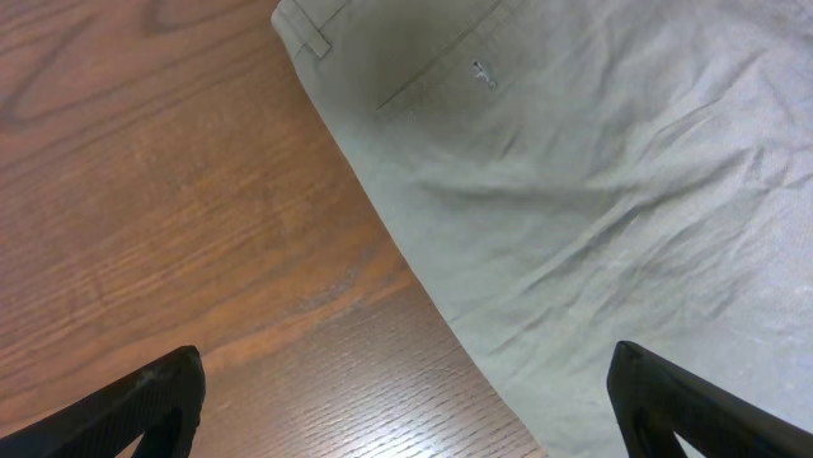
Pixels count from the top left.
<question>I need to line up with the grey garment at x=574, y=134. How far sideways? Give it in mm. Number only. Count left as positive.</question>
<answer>-104</answer>
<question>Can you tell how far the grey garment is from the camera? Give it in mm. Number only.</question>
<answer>251</answer>
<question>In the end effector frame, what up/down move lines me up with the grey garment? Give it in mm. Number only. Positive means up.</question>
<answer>19</answer>
